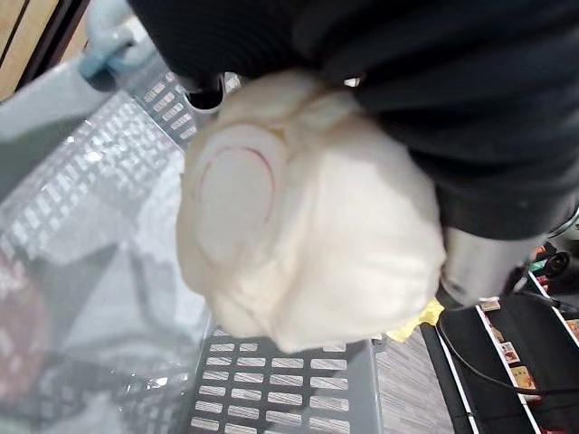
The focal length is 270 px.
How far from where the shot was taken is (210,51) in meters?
0.075

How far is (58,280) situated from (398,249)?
0.249 meters

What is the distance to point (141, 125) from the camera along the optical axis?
34.7 centimetres

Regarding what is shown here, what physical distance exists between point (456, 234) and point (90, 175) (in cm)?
31.5

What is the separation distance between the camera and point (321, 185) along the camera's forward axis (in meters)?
0.072

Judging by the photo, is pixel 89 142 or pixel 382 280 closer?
pixel 382 280

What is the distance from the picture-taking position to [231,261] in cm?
8.3

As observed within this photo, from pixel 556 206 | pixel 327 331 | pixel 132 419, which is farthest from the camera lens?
pixel 132 419

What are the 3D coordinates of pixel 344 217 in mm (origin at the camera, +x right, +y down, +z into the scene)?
(13, -2, 73)

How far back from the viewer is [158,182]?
1.087 ft

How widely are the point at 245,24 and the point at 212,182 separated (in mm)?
41

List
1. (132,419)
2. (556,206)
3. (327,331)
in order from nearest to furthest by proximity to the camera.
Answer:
(556,206) → (327,331) → (132,419)

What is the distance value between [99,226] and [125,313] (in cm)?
8.3

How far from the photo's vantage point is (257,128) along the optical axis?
7.7 cm

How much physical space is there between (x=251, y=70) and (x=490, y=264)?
0.084 meters

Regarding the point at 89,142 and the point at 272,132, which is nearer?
the point at 272,132

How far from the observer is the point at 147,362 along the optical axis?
238 millimetres

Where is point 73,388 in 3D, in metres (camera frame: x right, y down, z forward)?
(-0.154, 0.113, 0.189)

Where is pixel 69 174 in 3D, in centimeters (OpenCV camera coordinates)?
(-20.8, -4.6, 25.1)

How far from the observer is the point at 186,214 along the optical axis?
0.092 meters

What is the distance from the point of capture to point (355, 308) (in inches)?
3.07

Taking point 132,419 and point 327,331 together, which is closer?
point 327,331

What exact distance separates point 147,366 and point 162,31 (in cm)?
25.7
